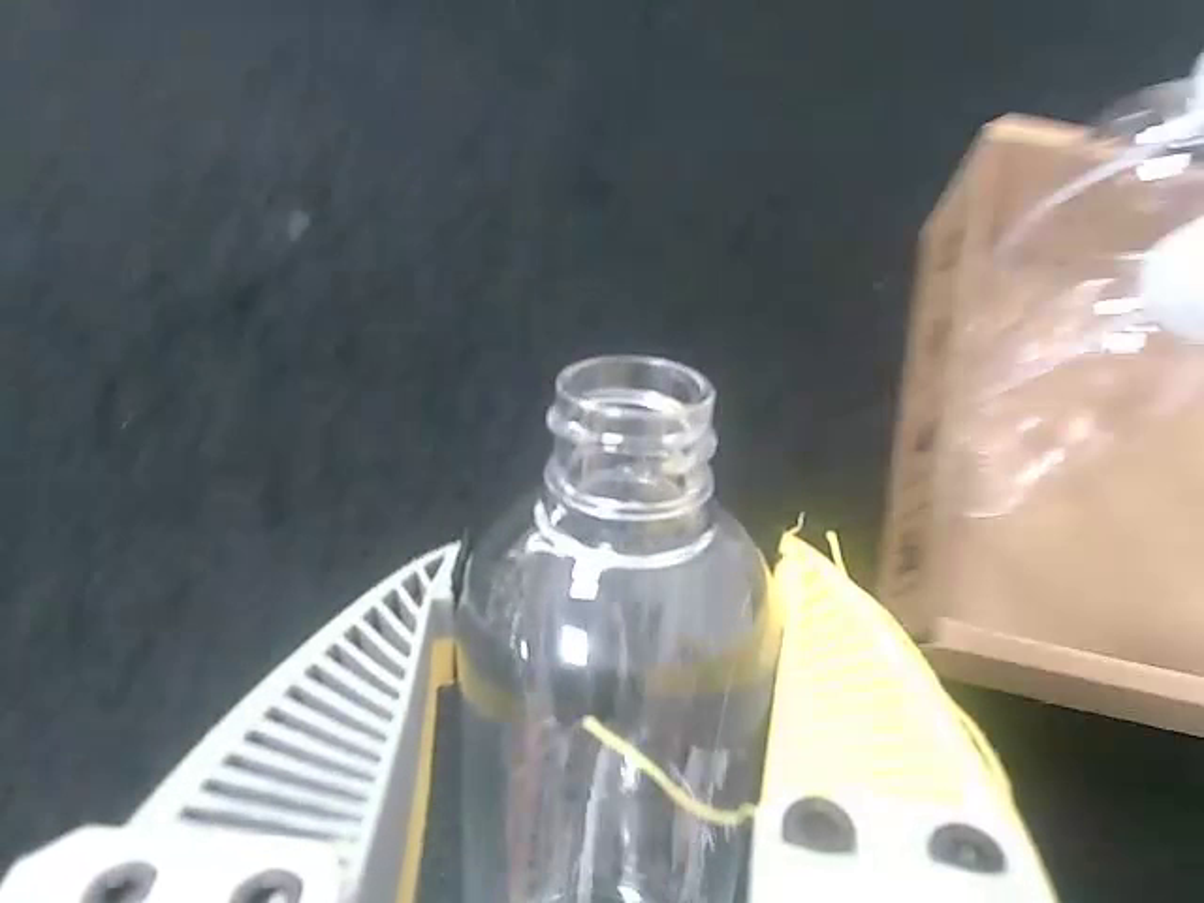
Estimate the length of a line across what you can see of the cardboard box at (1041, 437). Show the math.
Actual size: about 15.5 cm
Opposite edges: (1041, 121), (1041, 698)
Size in the image = 698 - 121 = 577 px
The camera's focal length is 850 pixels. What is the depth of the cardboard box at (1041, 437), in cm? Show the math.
Depth = focal length * actual size / size in the image = 850 * 15.5 / 577 = 22.8 cm
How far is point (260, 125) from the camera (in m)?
0.313
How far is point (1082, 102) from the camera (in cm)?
30.8
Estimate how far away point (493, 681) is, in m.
0.113
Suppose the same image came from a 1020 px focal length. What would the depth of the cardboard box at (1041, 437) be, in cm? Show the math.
Depth = focal length * actual size / size in the image = 1020 * 15.5 / 577 = 27.4 cm
